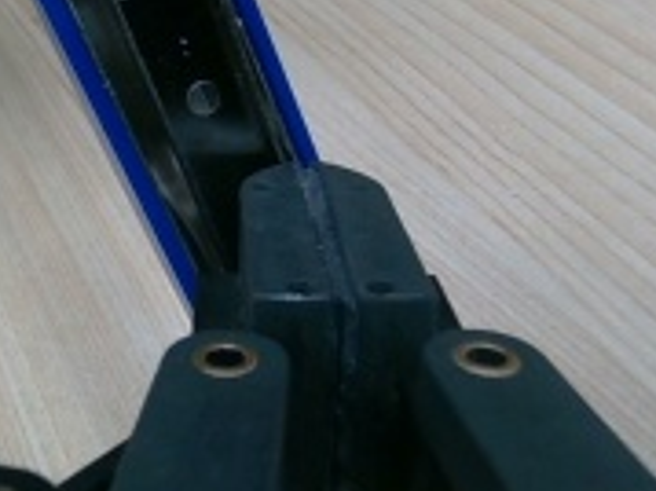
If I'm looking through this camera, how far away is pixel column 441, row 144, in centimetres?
Roughly 22.5 cm
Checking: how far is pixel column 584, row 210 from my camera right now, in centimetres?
Roughly 20.7 cm
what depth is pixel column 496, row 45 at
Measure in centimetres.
Roughly 24.9 cm
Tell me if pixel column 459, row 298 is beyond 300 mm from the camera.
No
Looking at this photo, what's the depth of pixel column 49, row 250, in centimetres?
Roughly 21.1 cm
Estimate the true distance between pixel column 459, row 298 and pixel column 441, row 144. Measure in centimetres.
Roughly 5.1 cm
